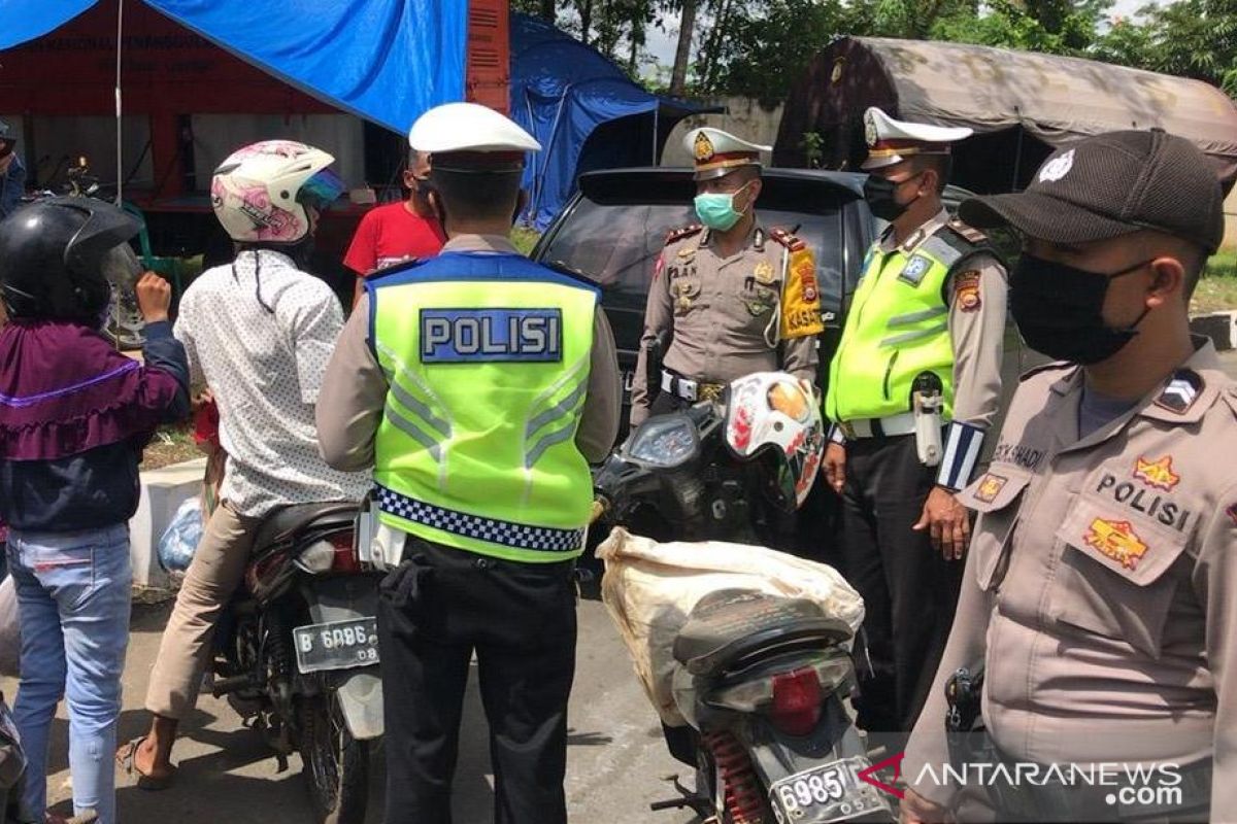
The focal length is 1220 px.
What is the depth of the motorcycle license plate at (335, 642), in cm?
317.8
